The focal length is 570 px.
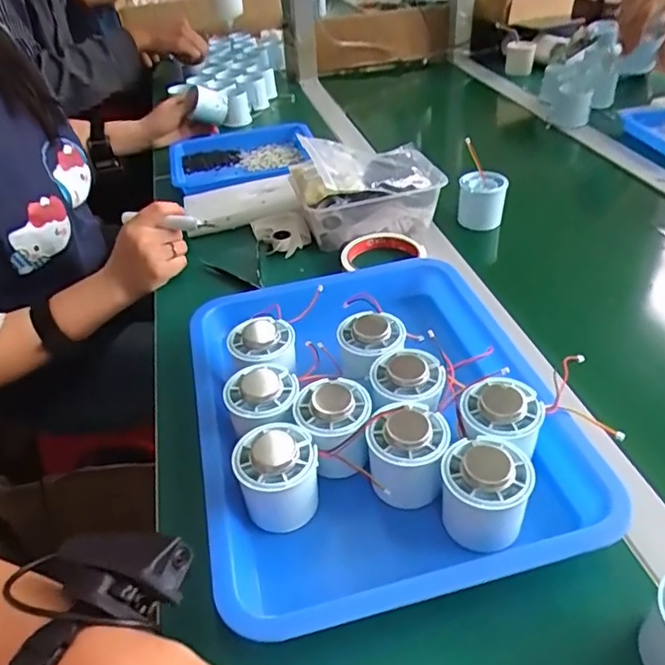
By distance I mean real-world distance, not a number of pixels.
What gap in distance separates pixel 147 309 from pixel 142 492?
1.115ft

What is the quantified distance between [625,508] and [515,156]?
1211 millimetres

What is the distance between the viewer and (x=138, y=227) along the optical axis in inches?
24.18

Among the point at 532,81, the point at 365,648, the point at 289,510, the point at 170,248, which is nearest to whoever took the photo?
the point at 365,648

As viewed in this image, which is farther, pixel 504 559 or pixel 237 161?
pixel 237 161

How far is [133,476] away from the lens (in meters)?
0.840

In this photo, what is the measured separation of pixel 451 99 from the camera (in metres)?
1.260

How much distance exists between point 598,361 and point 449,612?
5.185ft

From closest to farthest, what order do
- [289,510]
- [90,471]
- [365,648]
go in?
[365,648], [289,510], [90,471]

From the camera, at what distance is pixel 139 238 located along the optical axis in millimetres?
628

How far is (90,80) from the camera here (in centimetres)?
100.1

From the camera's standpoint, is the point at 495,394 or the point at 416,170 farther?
the point at 416,170

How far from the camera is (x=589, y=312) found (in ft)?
5.459

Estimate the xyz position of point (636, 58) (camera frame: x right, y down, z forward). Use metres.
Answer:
(0.452, -0.408, 0.852)

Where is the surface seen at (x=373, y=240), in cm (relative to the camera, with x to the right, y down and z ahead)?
(4.8, -10.7, 65.9)

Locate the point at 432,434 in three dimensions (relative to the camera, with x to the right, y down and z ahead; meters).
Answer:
(0.066, 0.067, 0.376)

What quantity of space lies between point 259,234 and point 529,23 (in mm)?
854

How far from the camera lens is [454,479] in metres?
0.355

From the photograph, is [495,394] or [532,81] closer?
[495,394]

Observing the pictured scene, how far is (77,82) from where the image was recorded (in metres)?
1.009

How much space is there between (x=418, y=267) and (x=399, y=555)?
282mm

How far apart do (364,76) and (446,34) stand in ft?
0.625

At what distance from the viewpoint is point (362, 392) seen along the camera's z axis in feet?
1.374
